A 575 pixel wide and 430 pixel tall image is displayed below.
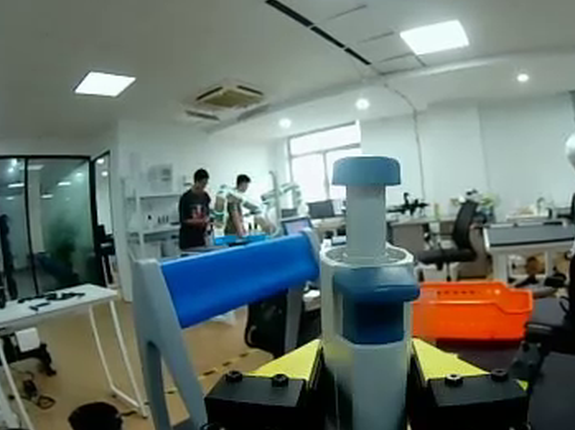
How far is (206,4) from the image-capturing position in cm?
227.9

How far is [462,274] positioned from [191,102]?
4.14 m

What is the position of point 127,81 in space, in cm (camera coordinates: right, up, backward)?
(-180.4, 140.1, -333.5)

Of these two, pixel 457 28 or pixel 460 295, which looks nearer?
pixel 460 295

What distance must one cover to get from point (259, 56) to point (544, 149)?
4.24m

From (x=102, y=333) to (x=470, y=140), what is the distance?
5566mm

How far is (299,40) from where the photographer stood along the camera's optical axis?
3015 mm

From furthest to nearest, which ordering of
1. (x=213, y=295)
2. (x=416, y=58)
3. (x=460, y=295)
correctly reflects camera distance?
1. (x=416, y=58)
2. (x=460, y=295)
3. (x=213, y=295)

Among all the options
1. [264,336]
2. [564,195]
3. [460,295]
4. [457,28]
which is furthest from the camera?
[564,195]

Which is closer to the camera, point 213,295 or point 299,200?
point 213,295

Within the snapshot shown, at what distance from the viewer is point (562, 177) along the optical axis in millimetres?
3984

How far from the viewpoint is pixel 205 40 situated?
2858mm

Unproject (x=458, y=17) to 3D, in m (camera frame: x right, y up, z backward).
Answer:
(1.430, 1.789, -2.473)

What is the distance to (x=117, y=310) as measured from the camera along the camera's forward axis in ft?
13.44

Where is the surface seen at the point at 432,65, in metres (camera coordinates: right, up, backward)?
(1.633, 1.787, -3.584)

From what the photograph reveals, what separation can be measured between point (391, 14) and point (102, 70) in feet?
9.38

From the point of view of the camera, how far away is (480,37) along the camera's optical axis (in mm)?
2807

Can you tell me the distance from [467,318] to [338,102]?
4.51 metres

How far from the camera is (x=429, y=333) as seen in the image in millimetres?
670

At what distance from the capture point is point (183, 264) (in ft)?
1.14

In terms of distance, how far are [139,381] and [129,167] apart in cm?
339.5

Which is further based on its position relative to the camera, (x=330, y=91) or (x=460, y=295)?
(x=330, y=91)

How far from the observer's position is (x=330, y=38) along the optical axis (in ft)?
9.83
